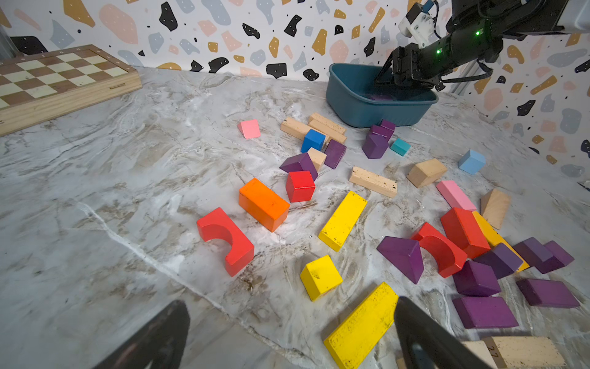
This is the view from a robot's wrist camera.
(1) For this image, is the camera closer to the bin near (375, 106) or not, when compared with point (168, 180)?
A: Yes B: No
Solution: B
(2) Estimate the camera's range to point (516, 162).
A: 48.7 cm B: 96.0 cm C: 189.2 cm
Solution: A
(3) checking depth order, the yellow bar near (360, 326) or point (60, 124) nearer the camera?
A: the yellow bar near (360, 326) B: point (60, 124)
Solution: A
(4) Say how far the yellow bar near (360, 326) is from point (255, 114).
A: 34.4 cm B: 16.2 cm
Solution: A
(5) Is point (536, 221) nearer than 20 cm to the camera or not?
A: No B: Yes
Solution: A
